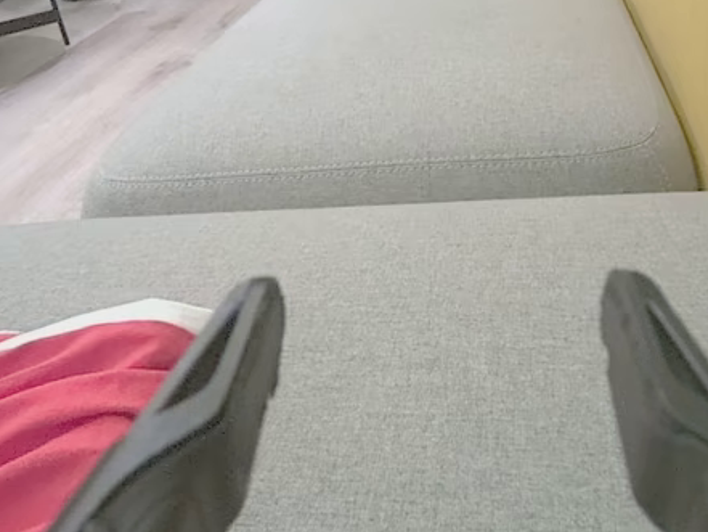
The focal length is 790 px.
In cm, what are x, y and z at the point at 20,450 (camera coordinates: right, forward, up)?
(-12.2, 30.5, -6.8)

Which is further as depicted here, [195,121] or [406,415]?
[195,121]

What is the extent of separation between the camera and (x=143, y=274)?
474 millimetres

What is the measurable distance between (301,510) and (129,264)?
244mm

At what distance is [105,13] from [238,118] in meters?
2.478

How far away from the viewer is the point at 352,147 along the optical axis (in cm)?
68.3

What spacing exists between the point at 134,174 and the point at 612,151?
0.421m

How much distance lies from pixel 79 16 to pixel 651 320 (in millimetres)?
3188

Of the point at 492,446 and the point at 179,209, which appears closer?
the point at 492,446

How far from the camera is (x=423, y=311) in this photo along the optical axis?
38.7 centimetres

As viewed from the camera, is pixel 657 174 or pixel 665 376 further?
pixel 657 174

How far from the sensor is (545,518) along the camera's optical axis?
0.273m

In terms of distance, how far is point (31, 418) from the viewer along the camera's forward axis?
0.307 m

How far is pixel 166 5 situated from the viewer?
2.920 metres

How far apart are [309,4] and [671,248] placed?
751 mm

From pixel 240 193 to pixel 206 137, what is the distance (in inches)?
3.10

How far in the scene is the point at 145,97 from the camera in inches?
79.70

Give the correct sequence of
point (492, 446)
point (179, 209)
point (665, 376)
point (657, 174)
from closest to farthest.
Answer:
point (665, 376), point (492, 446), point (657, 174), point (179, 209)

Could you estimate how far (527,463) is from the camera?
0.967 ft

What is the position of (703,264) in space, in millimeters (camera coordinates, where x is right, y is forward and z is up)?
(178, 388, 1)

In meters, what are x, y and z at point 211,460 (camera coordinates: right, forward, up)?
(-0.015, 0.084, -0.020)

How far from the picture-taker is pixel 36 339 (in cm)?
33.4

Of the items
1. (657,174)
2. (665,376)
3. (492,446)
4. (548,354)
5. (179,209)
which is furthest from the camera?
(179,209)
